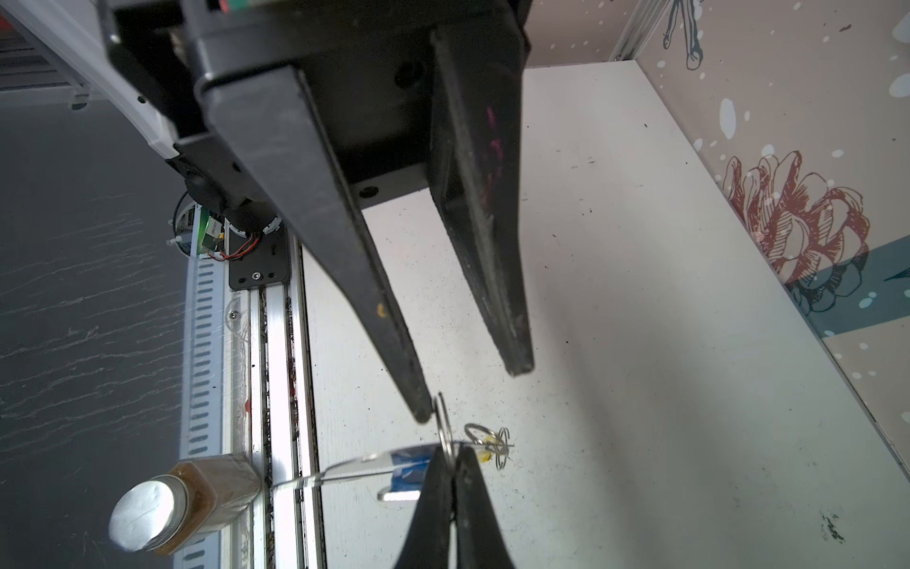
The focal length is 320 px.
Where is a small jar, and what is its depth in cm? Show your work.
Pixel: (187, 502)
Edges: (168, 472), (198, 534)
Size in pixels = sqrt((198 - 168)**2 + (534 - 472)**2) = 69 px
True size ~ 5.4 cm
Distance from the camera = focal length * true size / size in pixels = 320 * 5.4 / 69 = 25.0 cm
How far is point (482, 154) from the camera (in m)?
0.076
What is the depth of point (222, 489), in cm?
27.3
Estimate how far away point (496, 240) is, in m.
0.078
